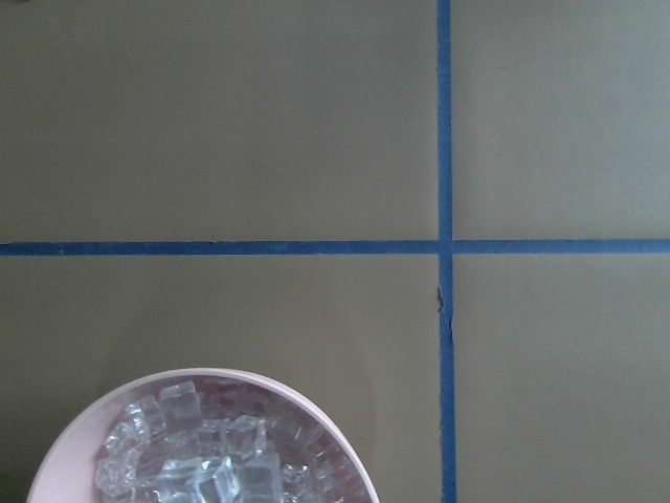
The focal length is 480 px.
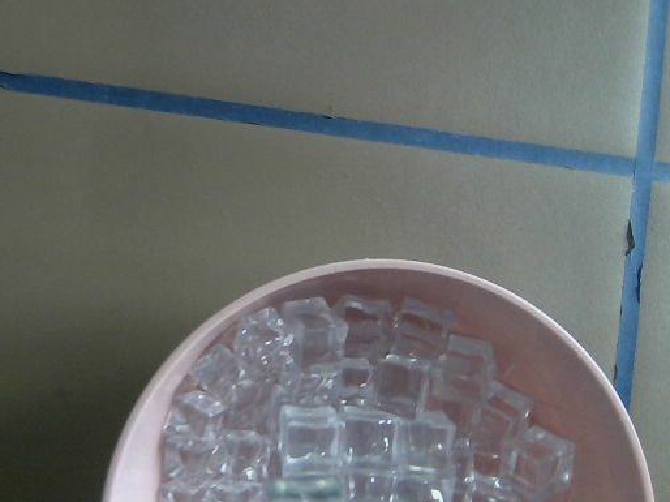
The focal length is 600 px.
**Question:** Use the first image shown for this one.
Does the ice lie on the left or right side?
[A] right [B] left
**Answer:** [B] left

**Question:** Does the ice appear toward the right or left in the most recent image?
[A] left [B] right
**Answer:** [B] right

